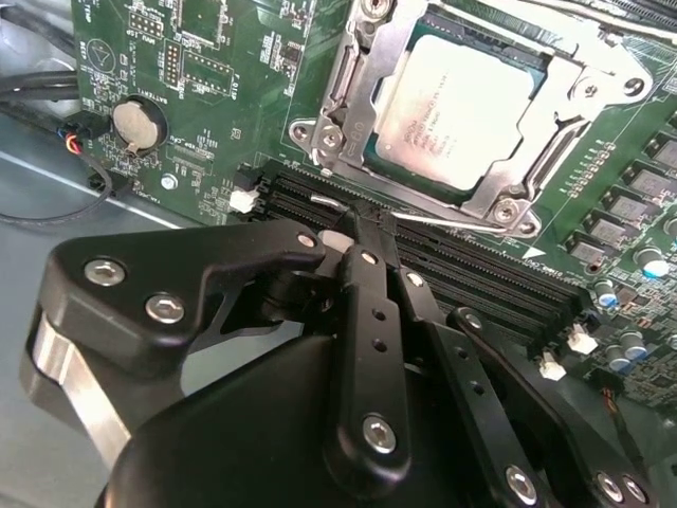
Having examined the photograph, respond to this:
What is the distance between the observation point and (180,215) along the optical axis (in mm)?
201

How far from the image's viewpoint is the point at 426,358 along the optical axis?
0.316ft

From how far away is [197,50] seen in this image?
0.152 meters

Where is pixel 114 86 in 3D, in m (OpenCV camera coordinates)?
(-0.090, -0.067, 0.169)

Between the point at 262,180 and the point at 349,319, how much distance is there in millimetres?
89

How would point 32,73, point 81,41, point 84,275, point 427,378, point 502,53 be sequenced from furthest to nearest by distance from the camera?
point 32,73 > point 81,41 > point 502,53 > point 427,378 > point 84,275

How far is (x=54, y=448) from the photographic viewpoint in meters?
0.118

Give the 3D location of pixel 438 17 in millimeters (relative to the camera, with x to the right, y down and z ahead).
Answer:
(30, -70, 124)

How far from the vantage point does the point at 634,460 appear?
16.7cm

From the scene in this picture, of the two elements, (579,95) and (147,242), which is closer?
(147,242)

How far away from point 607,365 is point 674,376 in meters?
0.027

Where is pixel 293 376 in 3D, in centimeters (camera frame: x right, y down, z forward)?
(-0.8, 2.2, 7.5)

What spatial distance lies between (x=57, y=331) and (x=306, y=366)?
43mm

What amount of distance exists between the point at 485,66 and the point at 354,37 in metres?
0.041

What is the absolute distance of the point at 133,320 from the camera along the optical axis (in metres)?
0.065

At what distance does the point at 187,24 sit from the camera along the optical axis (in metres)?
0.148

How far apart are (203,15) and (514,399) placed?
0.505 ft

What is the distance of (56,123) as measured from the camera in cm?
20.3

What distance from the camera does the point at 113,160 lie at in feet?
0.627

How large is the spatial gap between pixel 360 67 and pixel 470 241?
8.1cm

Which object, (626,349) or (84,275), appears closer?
(84,275)

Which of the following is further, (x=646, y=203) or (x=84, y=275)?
(x=646, y=203)

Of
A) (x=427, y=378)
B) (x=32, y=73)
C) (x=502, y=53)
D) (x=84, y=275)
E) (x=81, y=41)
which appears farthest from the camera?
(x=32, y=73)
